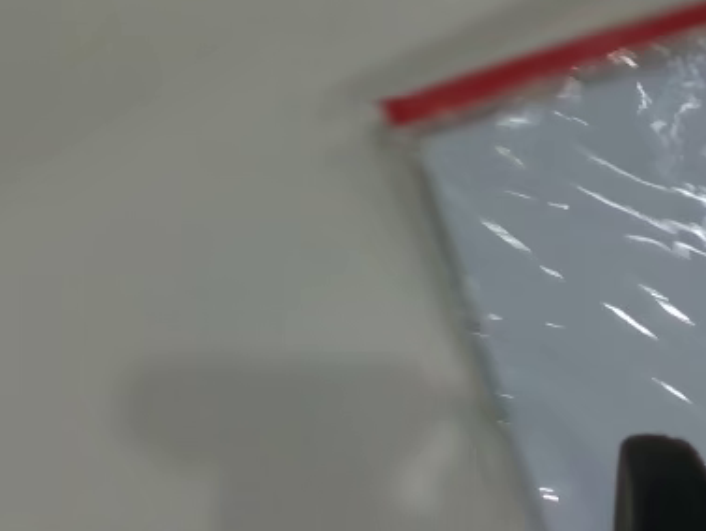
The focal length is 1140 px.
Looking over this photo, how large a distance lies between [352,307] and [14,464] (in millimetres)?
118

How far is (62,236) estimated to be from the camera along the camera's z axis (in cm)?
39.4

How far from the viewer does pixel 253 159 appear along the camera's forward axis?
0.399 meters

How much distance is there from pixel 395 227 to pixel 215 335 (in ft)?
0.233

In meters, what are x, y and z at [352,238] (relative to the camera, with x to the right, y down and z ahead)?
(0.000, -0.009, 0.395)

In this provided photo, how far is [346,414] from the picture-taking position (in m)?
0.385

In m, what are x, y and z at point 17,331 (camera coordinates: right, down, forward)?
(-0.109, 0.022, 0.386)

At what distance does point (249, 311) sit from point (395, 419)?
61mm

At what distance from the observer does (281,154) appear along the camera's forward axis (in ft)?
1.311

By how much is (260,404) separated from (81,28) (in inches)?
5.70

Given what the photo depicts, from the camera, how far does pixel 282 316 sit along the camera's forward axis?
39.0 cm

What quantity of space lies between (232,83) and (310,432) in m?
0.125

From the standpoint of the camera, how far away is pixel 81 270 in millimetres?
391

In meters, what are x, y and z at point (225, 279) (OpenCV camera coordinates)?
(-0.043, 0.005, 0.392)

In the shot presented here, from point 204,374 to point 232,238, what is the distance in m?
0.047

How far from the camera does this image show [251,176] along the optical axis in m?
0.398

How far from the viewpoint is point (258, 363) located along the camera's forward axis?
0.387 metres

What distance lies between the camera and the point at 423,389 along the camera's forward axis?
38.5 centimetres
